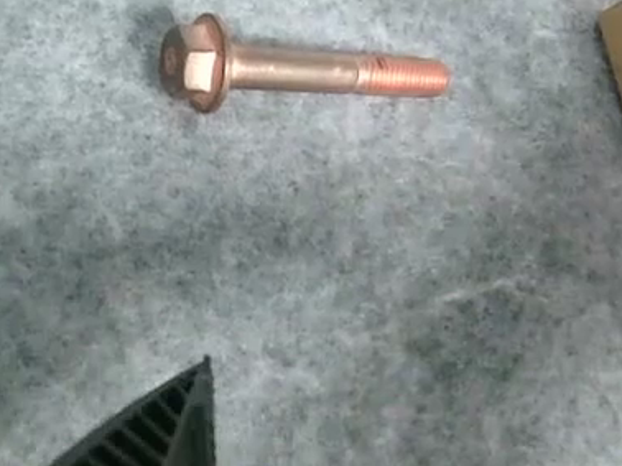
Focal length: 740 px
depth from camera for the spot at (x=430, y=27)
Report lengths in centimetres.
20.8cm
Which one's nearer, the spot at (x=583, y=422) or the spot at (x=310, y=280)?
the spot at (x=310, y=280)
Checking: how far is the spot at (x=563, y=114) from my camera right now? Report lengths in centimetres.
22.4cm
